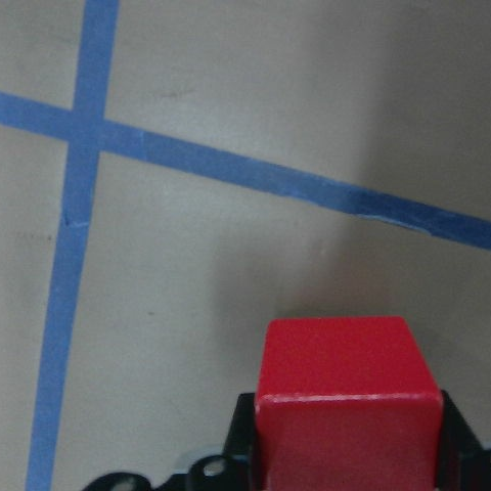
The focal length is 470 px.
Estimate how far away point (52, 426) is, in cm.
18.9
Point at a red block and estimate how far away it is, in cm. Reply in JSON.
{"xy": [350, 401], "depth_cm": 12.4}
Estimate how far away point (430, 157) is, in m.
0.162
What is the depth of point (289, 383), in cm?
13.1
